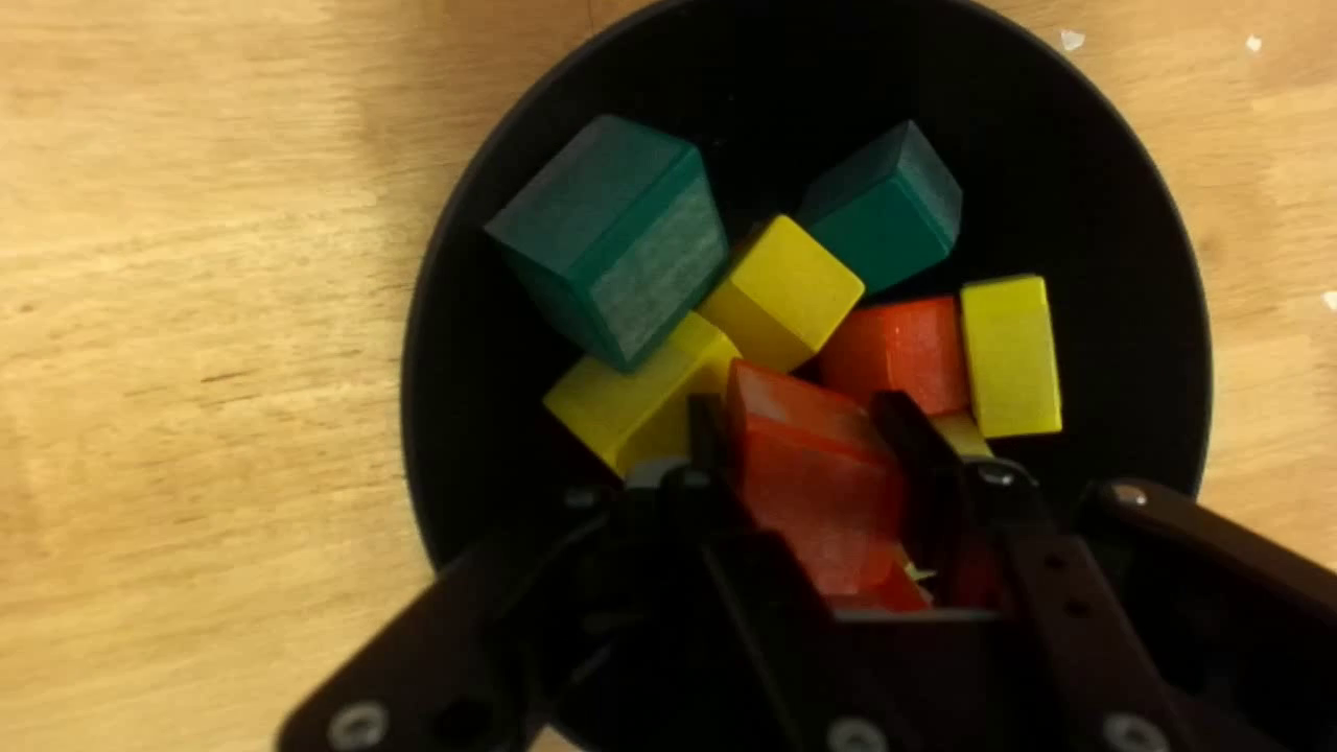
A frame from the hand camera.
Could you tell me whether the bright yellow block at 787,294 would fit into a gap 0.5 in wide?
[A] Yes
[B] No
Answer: B
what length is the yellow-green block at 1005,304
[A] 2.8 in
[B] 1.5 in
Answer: B
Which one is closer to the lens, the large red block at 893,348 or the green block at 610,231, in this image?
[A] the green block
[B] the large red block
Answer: A
